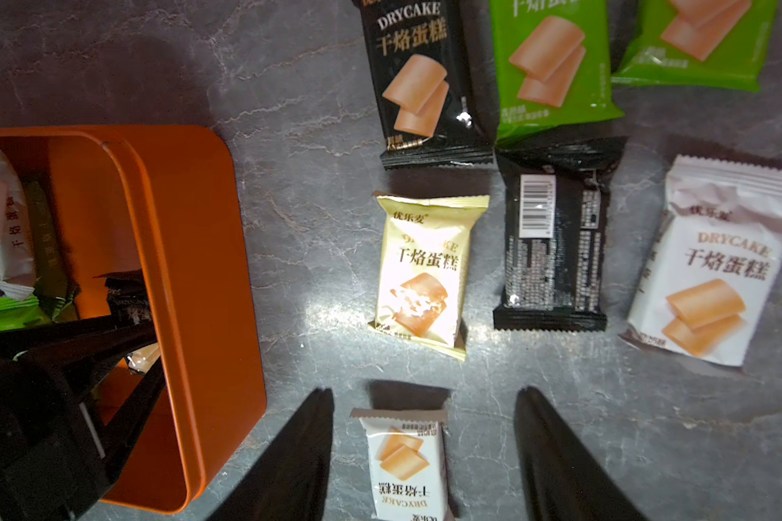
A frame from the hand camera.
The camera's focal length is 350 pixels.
Looking through the wrist camera, the vertical separation between the gripper's forward line and the small white packet @ (x=406, y=455) is 0.115 metres down.
Seen from the camera, the small white packet @ (x=406, y=455) lies at a depth of 0.198 metres.
The lateral offset of the small white packet @ (x=406, y=455) from the gripper fingertips is 0.008 metres to the left.
